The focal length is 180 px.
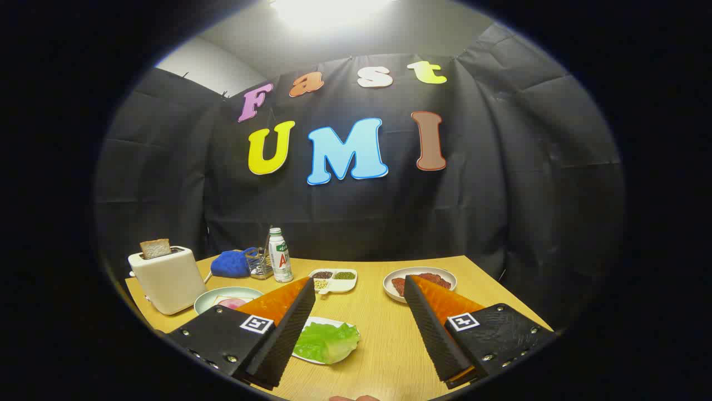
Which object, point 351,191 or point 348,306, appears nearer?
point 348,306

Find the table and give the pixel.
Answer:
(389, 346)

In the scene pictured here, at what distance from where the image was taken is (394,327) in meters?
0.287

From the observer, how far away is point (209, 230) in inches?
36.19

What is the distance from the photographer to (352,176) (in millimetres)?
731

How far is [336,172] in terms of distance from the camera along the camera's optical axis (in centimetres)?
74.5

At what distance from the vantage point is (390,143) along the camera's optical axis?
0.703m

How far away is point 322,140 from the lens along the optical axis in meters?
0.763

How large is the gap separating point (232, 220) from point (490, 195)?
1324 millimetres

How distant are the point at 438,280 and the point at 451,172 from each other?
492 millimetres

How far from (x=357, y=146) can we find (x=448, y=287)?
673 mm

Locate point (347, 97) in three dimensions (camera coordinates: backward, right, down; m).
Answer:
(-0.745, -0.069, -0.623)

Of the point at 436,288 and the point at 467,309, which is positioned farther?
the point at 436,288

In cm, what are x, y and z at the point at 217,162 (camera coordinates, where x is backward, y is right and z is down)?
(-89.0, -94.7, -33.9)

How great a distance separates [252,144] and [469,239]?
1.238m

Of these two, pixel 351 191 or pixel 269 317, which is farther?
pixel 351 191

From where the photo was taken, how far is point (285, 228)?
0.799 metres

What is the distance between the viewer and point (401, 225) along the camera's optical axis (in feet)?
2.387
